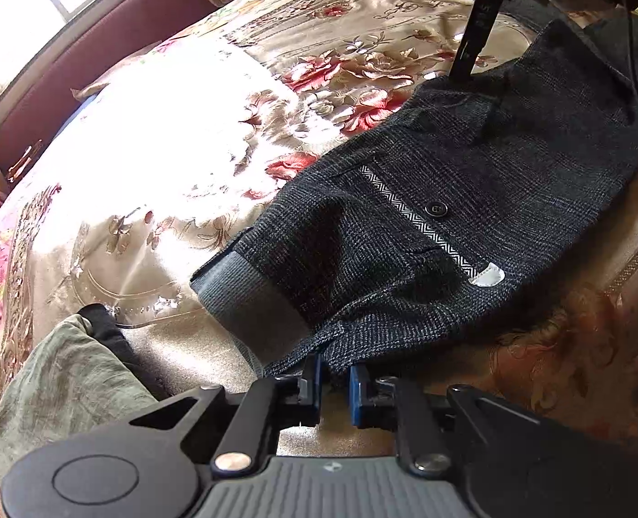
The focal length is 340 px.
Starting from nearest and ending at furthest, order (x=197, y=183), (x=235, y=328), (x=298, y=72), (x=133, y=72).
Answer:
(x=235, y=328) → (x=197, y=183) → (x=298, y=72) → (x=133, y=72)

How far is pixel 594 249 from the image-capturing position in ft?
0.514

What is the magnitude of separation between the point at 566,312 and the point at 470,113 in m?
0.172

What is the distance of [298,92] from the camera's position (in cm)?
39.8

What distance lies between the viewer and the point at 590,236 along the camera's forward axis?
0.158 m

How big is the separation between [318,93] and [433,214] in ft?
0.870

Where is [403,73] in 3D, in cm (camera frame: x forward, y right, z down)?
(35.6, 9.8, -22.5)

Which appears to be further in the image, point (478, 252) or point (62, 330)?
point (62, 330)

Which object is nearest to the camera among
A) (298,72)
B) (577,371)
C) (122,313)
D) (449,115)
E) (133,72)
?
(577,371)

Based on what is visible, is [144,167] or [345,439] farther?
[144,167]

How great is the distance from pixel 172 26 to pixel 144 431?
2238 mm

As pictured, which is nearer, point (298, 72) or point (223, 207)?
point (223, 207)

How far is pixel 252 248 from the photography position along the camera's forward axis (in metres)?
0.205

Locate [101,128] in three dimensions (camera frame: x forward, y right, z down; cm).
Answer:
(65.0, -52.2, -32.2)

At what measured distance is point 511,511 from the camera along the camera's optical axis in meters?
0.038

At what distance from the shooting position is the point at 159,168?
0.414 metres

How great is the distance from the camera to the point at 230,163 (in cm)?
35.5

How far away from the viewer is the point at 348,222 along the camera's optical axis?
0.200m

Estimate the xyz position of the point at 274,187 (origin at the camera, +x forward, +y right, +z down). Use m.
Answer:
(0.295, -0.039, -0.063)

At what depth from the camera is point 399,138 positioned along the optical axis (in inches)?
9.34

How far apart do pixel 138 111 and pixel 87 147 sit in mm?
162

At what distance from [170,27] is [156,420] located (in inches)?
87.85

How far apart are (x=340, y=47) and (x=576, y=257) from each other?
444mm
